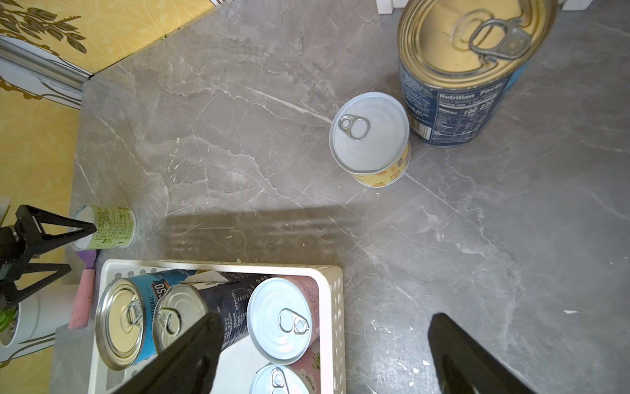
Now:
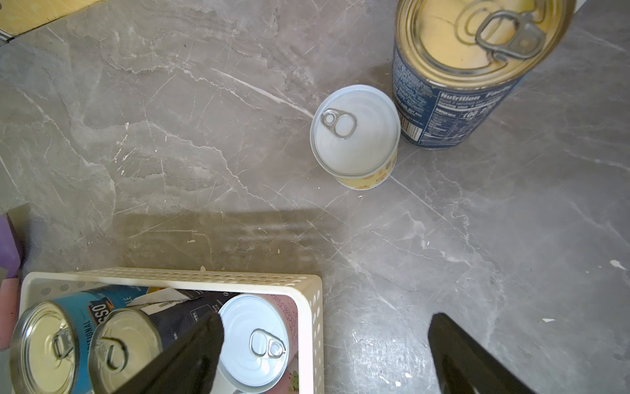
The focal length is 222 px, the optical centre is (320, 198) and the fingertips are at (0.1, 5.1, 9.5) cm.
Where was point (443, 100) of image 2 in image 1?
[443, 100]
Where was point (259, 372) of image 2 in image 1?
[286, 347]
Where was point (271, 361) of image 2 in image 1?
[296, 337]
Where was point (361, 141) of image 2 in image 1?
[374, 141]
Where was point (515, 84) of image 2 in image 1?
[507, 81]
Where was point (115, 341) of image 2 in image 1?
[173, 310]
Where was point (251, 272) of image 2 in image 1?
[279, 263]
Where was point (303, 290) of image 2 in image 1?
[324, 273]
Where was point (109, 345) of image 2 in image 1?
[168, 314]
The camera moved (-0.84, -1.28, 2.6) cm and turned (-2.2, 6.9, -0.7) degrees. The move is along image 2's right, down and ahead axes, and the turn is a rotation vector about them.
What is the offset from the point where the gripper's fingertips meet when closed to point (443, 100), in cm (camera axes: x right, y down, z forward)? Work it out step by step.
Match in image 1: (443, 100)
Lens distortion: small
Without the rotation = (443, 100) rotated by (2.2, -6.9, 0.7) degrees = (413, 97)
Shift in x = 413 - 443 = -30 px
Pixels from centre = 413 - 320 = 93 px
Depth = (focal length · move right - pixels from centre · move ahead) / shift = (222 · (-0.84) - 93 · 2.6) / (-30) = (-186.48 - 241.8) / (-30) = -428.28 / (-30) = 14.3 cm
Right of the camera ≈ 7.9 cm
Down from the camera ≈ -5.9 cm
Offset = (right, down, depth) - fingertips = (7.9, -5.9, 14.3) - (0.1, 5.1, 9.5) = (7.8, -11.0, 4.8) cm
Is that point where the fingertips would close? no
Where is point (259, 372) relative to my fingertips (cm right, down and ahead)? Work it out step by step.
Match in image 1: (286, 347)
Lens distortion: small
Without the rotation = (286, 347) rotated by (2.2, -6.9, 0.7) degrees = (257, 338)
Shift in y = 338 - 372 = -34 px
Pixels from centre = 338 - 198 = 140 px
Depth = (focal length · move down - pixels from centre · move ahead) / shift = (222 · (-1.28) - 140 · 2.6) / (-34) = (-284.16 - 364) / (-34) = -648.16 / (-34) = 19.1 cm
Right of the camera ≈ -5.3 cm
Down from the camera ≈ 14.0 cm
Offset = (right, down, depth) - fingertips = (-5.3, 14.0, 19.1) - (0.1, 5.1, 9.5) = (-5.4, 8.9, 9.6) cm
Is that point where the fingertips would close? no
